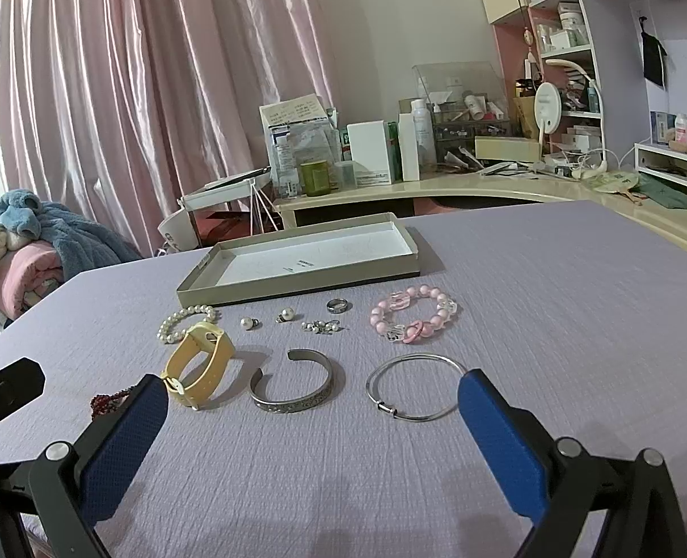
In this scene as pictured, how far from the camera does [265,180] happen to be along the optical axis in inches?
36.19

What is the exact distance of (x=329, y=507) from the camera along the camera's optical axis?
0.163 meters

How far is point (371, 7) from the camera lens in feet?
3.371

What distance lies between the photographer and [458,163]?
1.022m

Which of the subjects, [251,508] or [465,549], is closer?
[465,549]

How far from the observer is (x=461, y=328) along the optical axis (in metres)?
0.296

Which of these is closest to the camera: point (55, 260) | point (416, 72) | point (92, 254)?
point (55, 260)

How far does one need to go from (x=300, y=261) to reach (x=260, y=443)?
319 mm

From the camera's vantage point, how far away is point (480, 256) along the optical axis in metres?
0.423

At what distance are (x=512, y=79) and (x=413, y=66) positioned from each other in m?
0.417

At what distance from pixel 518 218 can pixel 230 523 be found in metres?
0.577

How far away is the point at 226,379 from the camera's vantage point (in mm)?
279

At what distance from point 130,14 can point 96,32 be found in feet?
0.699

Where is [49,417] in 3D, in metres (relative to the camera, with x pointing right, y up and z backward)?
(-0.287, -0.140, -0.234)

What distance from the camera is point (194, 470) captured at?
7.54 inches

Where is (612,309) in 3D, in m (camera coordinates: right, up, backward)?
(0.266, -0.031, -0.267)

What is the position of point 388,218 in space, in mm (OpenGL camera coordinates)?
(73, 97, -559)

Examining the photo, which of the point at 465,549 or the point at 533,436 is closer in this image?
the point at 533,436

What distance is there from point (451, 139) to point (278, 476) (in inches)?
45.76

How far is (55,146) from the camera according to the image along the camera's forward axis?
3.592 ft

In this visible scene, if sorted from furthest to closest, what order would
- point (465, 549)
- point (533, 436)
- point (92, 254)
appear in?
point (92, 254) > point (465, 549) > point (533, 436)

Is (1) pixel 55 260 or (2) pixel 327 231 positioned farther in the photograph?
(1) pixel 55 260

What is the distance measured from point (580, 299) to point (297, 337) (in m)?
0.288
